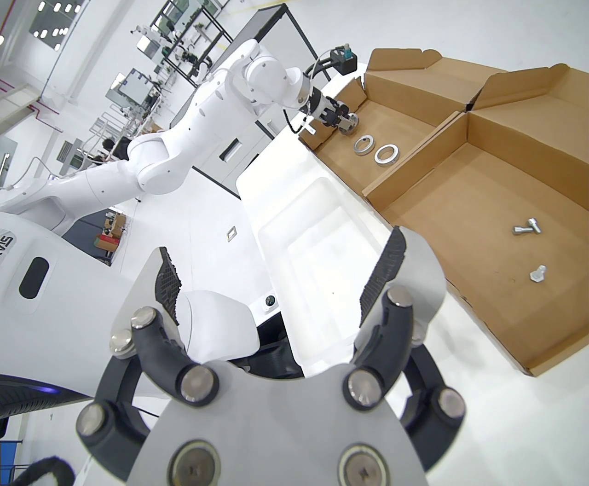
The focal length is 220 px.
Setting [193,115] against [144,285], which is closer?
[144,285]

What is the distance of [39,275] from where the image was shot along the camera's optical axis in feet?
1.003

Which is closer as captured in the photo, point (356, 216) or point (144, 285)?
point (144, 285)

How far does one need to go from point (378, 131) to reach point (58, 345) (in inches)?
28.47

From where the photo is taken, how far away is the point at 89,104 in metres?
5.167

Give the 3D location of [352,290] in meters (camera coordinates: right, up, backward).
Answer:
(0.136, -0.105, -0.412)

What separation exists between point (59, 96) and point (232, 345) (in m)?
7.585

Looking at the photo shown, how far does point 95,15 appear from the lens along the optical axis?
4.172 metres

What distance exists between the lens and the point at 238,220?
2381 millimetres

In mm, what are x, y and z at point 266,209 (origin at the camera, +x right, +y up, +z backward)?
(-46, 84, -721)

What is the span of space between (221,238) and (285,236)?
2.034 meters

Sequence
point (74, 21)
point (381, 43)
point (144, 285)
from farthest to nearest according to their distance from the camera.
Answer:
1. point (74, 21)
2. point (381, 43)
3. point (144, 285)

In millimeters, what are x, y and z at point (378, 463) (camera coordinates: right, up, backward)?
(22, -50, -44)

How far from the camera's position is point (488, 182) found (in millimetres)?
329

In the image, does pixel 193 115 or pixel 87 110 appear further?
pixel 87 110

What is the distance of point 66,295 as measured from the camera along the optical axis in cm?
32.5

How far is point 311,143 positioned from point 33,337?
680mm

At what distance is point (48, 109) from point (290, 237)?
767.9cm

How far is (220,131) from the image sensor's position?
1.455 feet

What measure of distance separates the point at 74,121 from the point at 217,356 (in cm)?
751.8

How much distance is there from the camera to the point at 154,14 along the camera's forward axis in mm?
4425

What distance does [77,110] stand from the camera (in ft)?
16.911

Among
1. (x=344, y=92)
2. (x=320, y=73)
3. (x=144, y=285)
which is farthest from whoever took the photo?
(x=320, y=73)
